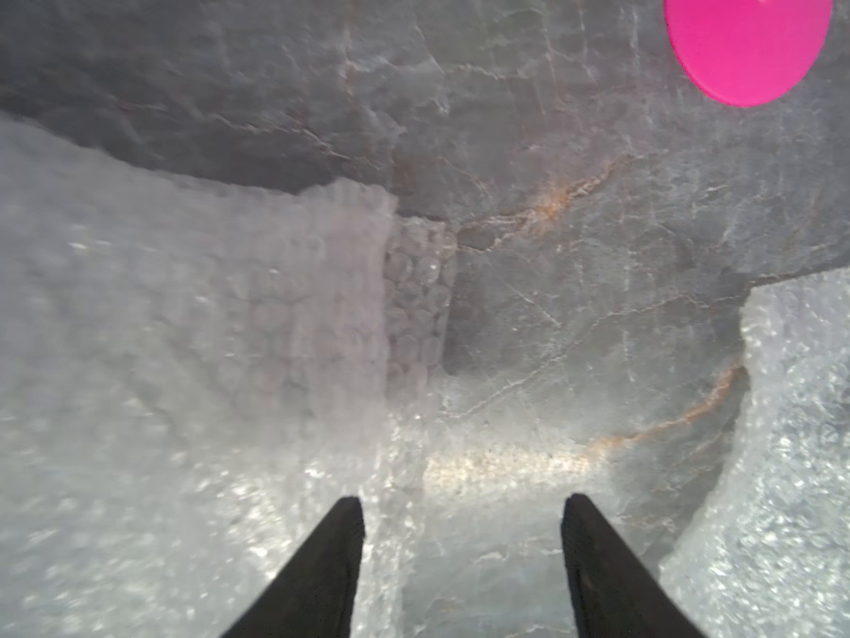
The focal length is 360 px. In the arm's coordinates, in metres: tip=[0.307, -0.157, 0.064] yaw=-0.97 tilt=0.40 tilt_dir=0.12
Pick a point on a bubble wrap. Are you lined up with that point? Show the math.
Bubble wrap: at (821, 543)
Spot straight below the gripper: (430, 433)
Offset right in the image ≈ 0.205 m
Offset up in the image ≈ -0.073 m
Image right, in the arm's axes = (cos(yaw), sin(yaw)) = (cos(-0.97), sin(-0.97)) = (0.565, -0.825)
Image up, in the arm's axes = (-sin(yaw), cos(yaw)) = (0.825, 0.565)
Move = offset right × image right + offset up × image up = 0.205 × (0.565, -0.825) + (-0.073) × (0.825, 0.565) = (0.056, -0.210) m
New position = tip + move = (0.307, -0.157) + (0.056, -0.210) = (0.363, -0.367) m
Distance to move = √(0.056² + (-0.210)²) = 0.217 m
Lined up (within 0.02 m)? 0.217 ≥ 0.02, so no
